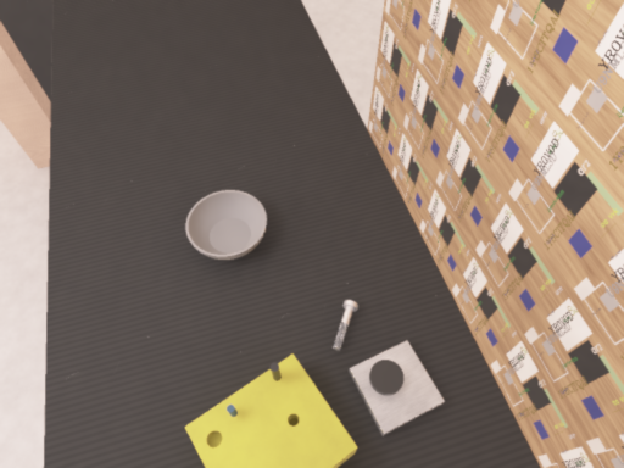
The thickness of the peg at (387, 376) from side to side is 0.04 m.
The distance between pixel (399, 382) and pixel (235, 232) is 0.31 m.
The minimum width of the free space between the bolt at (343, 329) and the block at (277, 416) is 0.05 m.
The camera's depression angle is 57°.
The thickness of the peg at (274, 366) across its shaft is 0.01 m.
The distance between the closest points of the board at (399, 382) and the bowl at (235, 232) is 0.20 m.
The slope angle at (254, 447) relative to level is 0°.
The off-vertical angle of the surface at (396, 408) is 90°.
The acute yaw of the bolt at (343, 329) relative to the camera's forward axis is 20°.
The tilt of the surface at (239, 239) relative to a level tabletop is 1°.
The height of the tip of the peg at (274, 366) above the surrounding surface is 0.04 m.
